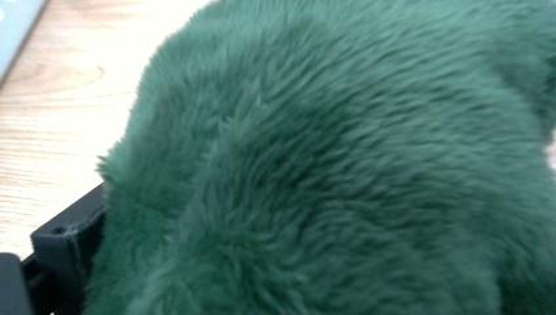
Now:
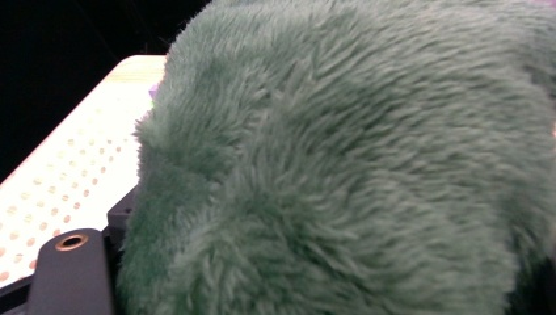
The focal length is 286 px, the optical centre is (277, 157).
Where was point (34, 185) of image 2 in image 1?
out of view
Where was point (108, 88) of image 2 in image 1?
out of view
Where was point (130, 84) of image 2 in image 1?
out of view
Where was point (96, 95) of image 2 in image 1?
out of view
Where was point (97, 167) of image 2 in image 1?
out of view
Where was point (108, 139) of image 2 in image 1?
out of view
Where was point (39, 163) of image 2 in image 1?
out of view
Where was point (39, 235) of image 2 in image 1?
out of view
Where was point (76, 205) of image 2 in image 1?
out of view
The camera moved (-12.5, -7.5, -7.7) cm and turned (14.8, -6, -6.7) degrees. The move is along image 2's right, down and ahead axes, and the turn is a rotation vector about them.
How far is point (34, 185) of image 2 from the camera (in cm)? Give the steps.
Same point in image 1: out of view, so can't triangulate
Estimated depth ≈ 35.1 cm
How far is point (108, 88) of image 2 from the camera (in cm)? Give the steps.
Same point in image 1: out of view, so can't triangulate
Estimated depth ≈ 45.7 cm
